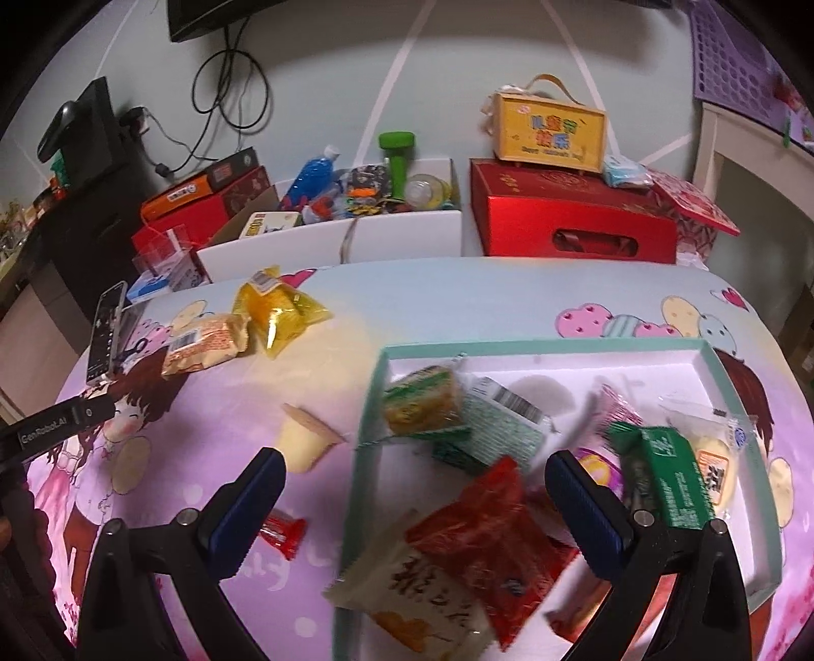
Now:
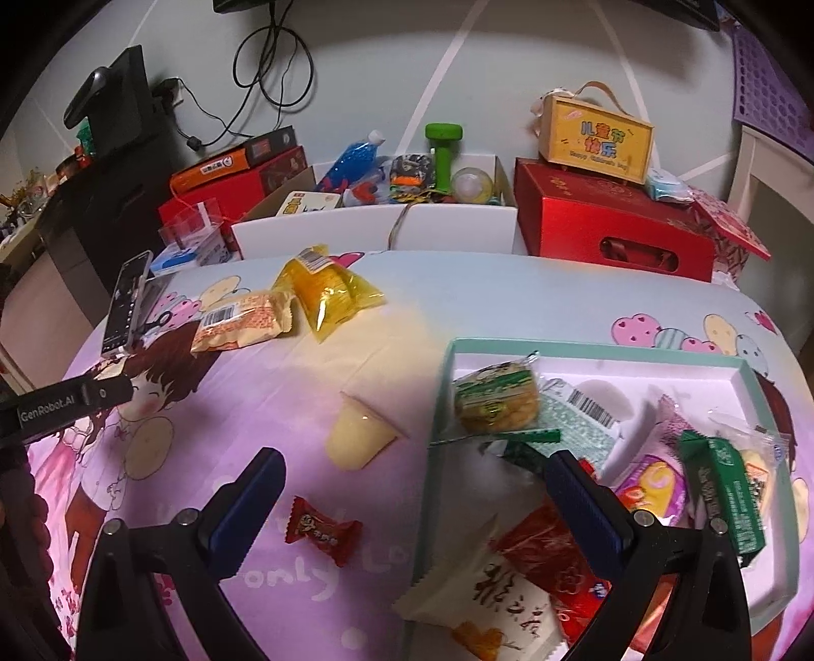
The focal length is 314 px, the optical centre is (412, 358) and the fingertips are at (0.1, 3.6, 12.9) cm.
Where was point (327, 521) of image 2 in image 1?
[276, 520]
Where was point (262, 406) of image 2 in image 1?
[223, 420]
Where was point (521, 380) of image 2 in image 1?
[439, 381]
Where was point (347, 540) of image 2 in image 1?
[294, 536]
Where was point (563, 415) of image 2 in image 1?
[487, 413]
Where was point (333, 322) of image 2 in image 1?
[284, 339]
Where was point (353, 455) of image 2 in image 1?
[298, 460]
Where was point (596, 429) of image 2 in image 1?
[523, 425]
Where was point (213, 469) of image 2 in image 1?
[185, 479]
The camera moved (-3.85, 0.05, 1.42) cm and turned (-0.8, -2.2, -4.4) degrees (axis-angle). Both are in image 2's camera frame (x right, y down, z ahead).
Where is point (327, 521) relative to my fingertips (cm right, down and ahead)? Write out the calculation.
In image 1: (276, 520)
Lens distortion: too large to triangulate
Estimated depth ≈ 15.4 cm
Right of the camera ≈ -4.7 cm
Down from the camera ≈ 9.1 cm
From the fingertips = (right, down, depth) − fingertips = (-4.7, 9.1, 15.4) − (0.1, 3.6, 12.9) = (-4.8, 5.5, 2.5) cm
If I closed now, would that point be between the fingertips? no
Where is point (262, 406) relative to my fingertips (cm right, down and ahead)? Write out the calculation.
In image 1: (223, 420)
Lens distortion: too large to triangulate
Estimated depth ≈ 21.9 cm
Right of the camera ≈ -11.5 cm
Down from the camera ≈ 3.7 cm
From the fingertips = (right, down, depth) − fingertips = (-11.5, 3.7, 21.9) − (0.1, 3.6, 12.9) = (-11.6, 0.1, 9.0) cm
If I closed now, would that point be between the fingertips? no
